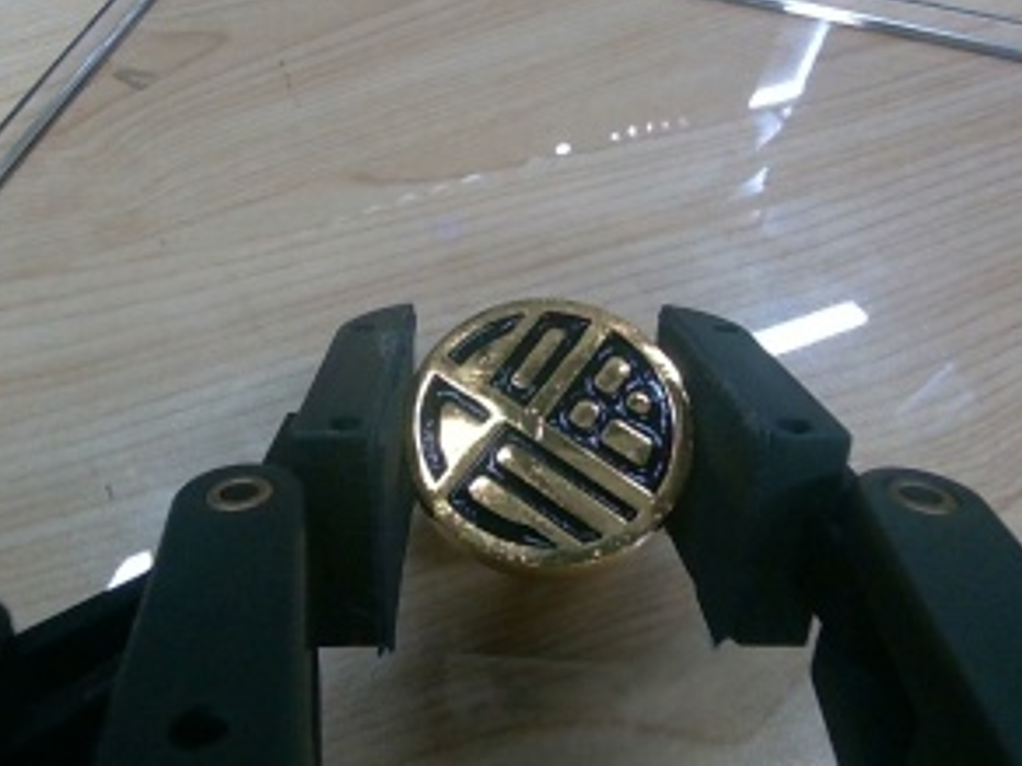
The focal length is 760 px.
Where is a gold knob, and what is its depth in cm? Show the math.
Location: (551, 438)
Endpoints: (411, 435), (687, 435)
Size in the image = 687 − 411 = 276 px
True size ≈ 3.1 cm
Distance from the camera = focal length × true size ÷ size in the image = 760 × 3.1 ÷ 276 = 8.5 cm
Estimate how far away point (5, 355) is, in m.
0.134
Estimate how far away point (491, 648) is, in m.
0.107
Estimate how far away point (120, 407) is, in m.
0.128
